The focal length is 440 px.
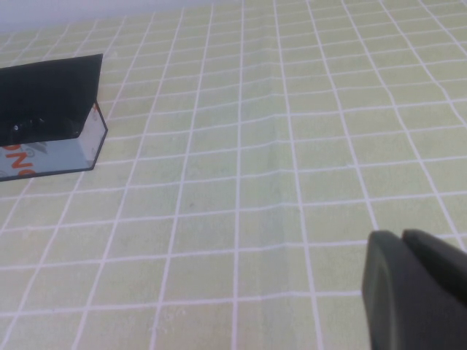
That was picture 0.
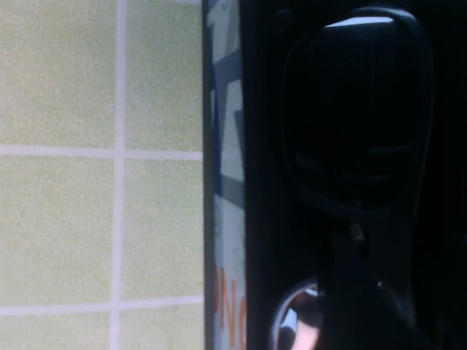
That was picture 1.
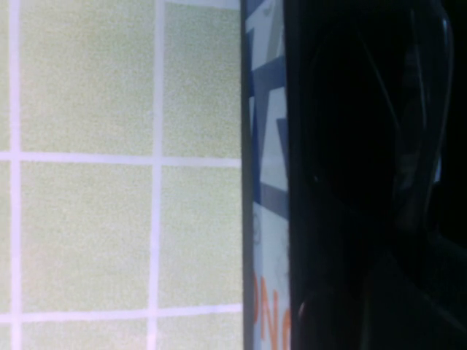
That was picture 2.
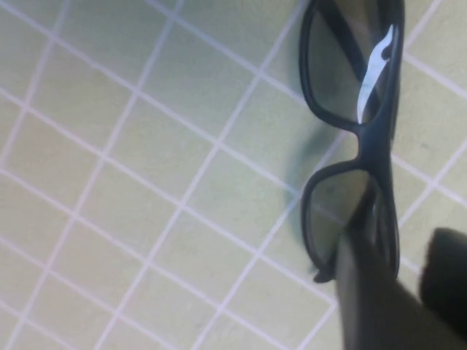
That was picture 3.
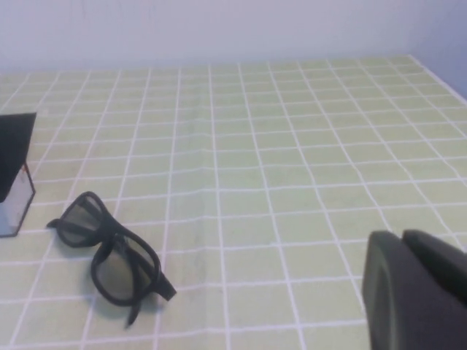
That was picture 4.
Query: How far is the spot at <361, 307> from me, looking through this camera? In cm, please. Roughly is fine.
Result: 31 centimetres.
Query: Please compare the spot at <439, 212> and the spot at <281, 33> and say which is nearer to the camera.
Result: The spot at <439, 212>.
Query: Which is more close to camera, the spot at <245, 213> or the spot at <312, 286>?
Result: The spot at <312, 286>.
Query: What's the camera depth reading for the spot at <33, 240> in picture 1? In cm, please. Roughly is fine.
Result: 13 centimetres.
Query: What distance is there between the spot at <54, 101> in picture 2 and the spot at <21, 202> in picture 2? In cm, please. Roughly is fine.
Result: 3 centimetres.
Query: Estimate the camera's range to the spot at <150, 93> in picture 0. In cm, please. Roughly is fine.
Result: 51 centimetres.
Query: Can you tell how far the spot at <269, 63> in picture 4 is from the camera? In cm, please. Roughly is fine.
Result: 76 centimetres.
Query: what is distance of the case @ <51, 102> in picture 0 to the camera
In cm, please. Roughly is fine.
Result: 42 centimetres.
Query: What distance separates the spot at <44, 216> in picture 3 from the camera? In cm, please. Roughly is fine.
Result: 25 centimetres.
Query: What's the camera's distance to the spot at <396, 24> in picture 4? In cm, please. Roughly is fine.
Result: 75 centimetres.
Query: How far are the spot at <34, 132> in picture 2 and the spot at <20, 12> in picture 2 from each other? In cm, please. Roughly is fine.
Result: 3 centimetres.
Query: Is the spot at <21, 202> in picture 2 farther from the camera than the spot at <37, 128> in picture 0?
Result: No.
